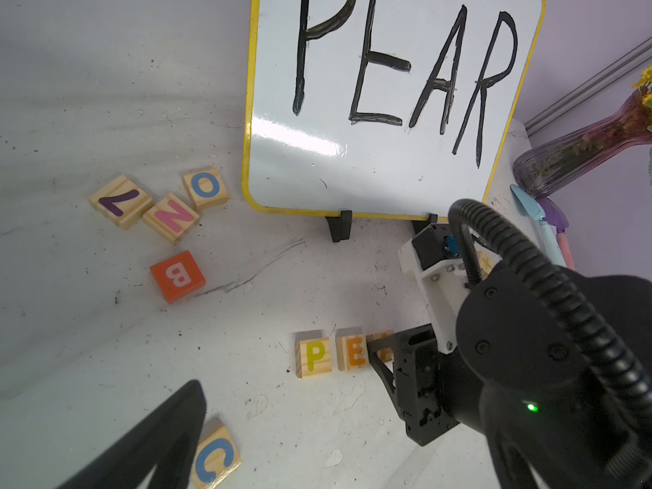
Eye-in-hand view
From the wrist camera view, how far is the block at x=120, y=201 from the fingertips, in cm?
approximately 22.9 centimetres
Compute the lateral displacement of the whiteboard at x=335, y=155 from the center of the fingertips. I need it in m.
0.012 metres left
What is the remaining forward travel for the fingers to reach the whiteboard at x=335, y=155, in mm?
approximately 227 millimetres
